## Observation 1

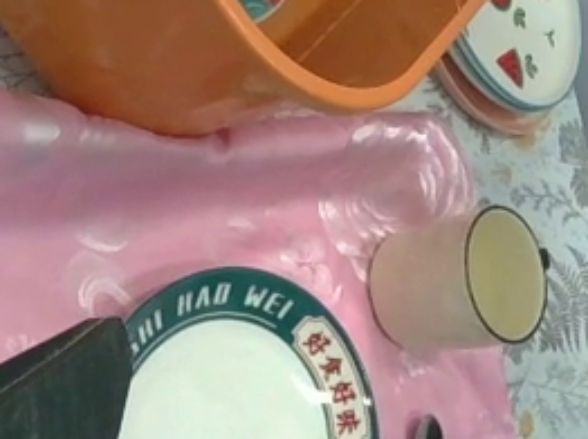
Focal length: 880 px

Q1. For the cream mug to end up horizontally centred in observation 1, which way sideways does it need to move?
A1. Left.

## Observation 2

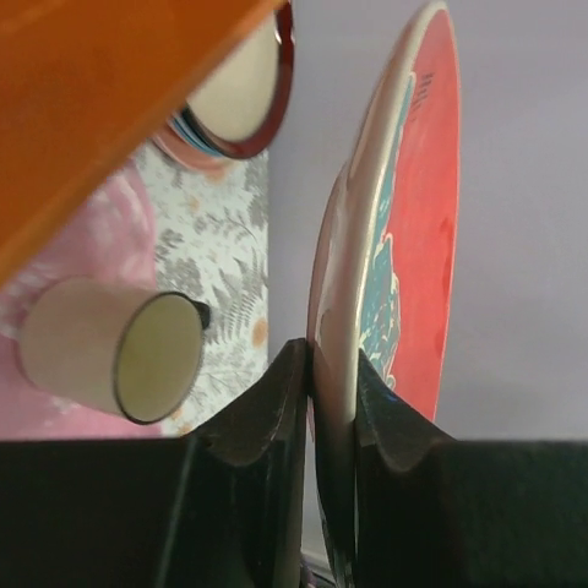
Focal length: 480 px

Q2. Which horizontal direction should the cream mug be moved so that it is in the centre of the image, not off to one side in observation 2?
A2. Right.

